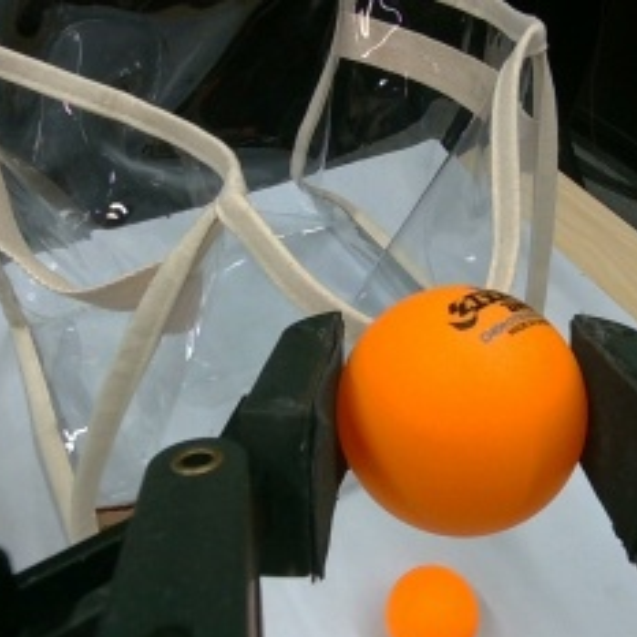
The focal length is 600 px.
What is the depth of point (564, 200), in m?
0.53
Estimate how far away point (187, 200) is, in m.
0.43
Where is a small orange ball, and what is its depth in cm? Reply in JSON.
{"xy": [430, 611], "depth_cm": 24.1}
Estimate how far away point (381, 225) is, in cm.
45.9
